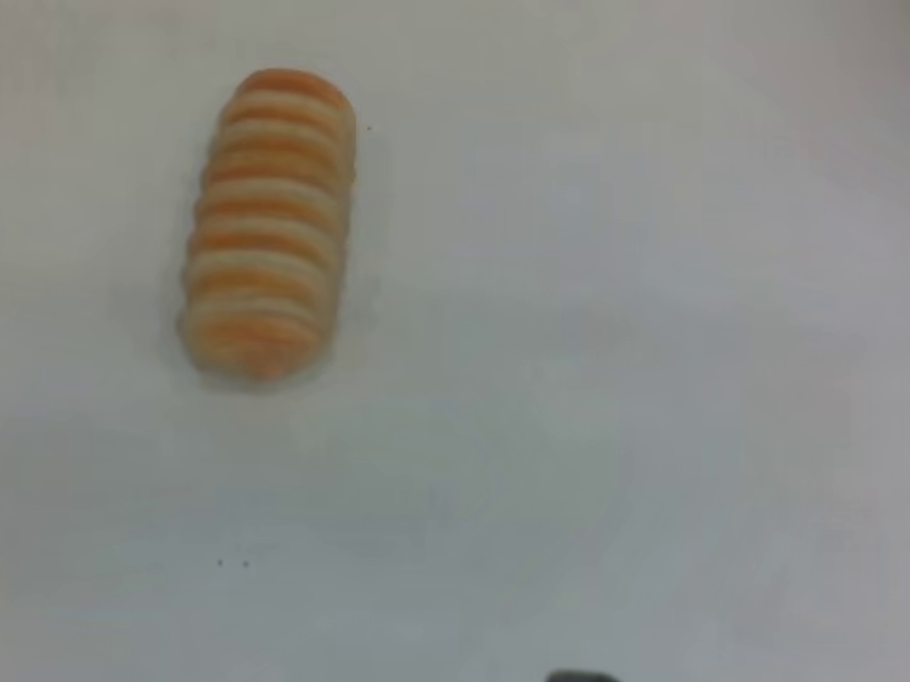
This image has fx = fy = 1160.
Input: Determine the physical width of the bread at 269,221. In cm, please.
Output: 6.5 cm
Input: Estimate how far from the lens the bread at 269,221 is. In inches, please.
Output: 18.2 in
